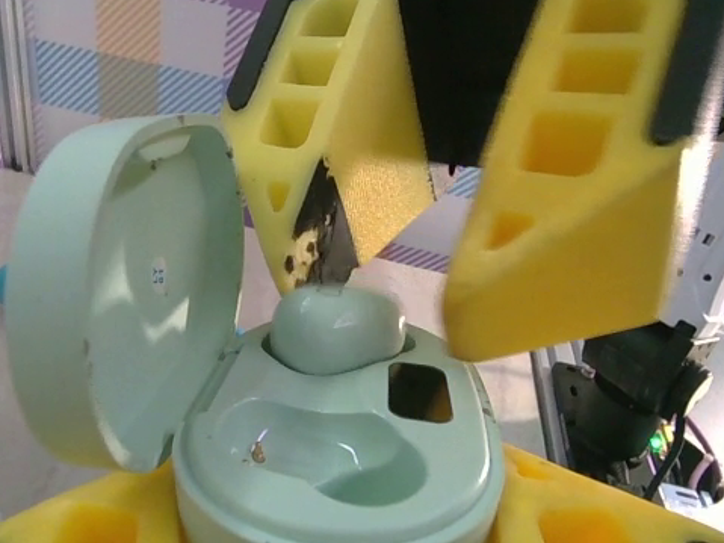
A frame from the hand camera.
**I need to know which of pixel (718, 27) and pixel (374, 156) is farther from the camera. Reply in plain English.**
Ranking pixel (718, 27) and pixel (374, 156) by depth, the farther comes out as pixel (374, 156).

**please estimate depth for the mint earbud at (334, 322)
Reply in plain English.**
The mint earbud at (334, 322) is at a depth of 0.085 metres.

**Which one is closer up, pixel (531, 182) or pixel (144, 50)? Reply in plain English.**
Of pixel (531, 182) and pixel (144, 50), the lower depth value goes to pixel (531, 182).

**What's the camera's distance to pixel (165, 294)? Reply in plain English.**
In camera coordinates, pixel (165, 294) has a depth of 0.085 metres.

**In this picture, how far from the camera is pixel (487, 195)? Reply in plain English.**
The estimated depth of pixel (487, 195) from the camera is 0.080 metres.

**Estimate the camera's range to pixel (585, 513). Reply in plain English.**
Seen from the camera, pixel (585, 513) lies at a depth of 0.070 metres.

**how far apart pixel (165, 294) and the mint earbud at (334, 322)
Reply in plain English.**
Pixel (165, 294) and the mint earbud at (334, 322) sit about 0.025 metres from each other.

